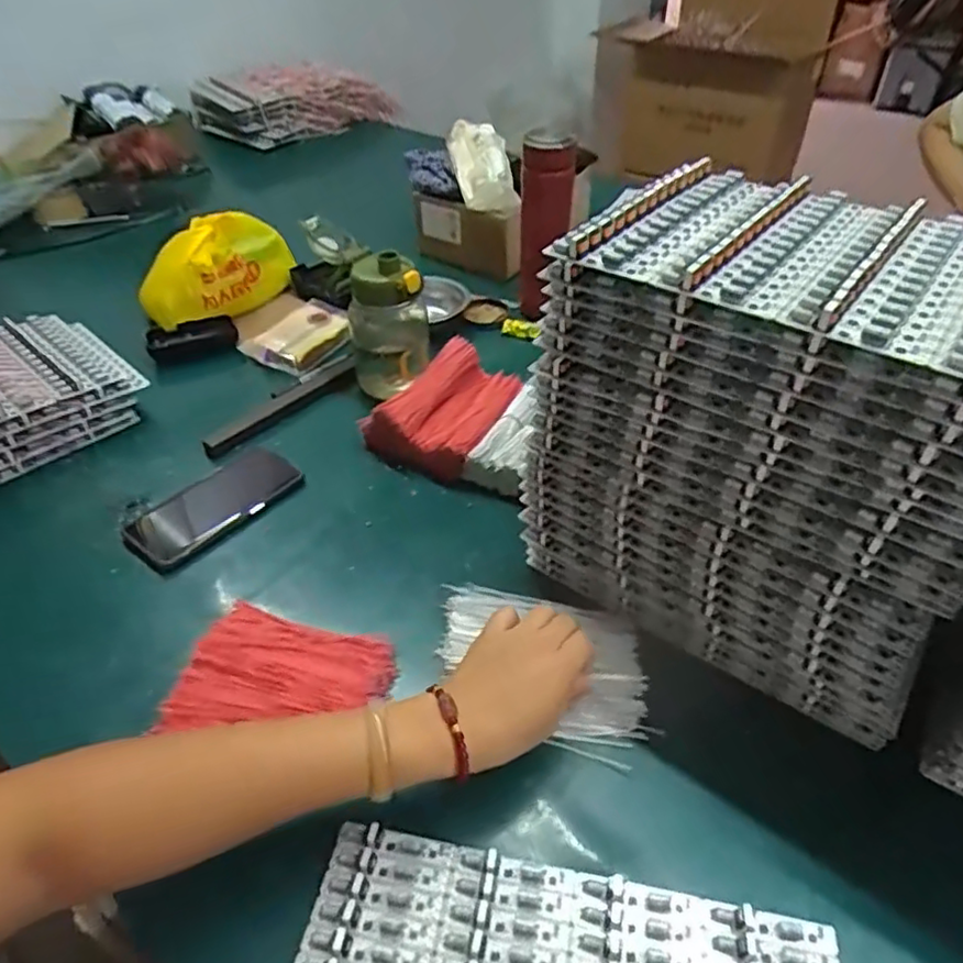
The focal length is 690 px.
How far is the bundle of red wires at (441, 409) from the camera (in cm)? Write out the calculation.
Opposite edges: (472, 343), (385, 461)
True size ≈ 15.9 cm
Size in the image = √((472 − 385)² + (461 − 343)²) = 147 px
Distance = focal length × true size ÷ size in the image = 690 × 15.9 ÷ 147 = 74.6 cm
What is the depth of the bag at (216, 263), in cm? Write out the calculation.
Opposite edges: (141, 282), (290, 282)
True size ≈ 20.1 cm
Size in the image = 290 − 141 = 149 px
Distance = focal length × true size ÷ size in the image = 690 × 20.1 ÷ 149 = 93.1 cm
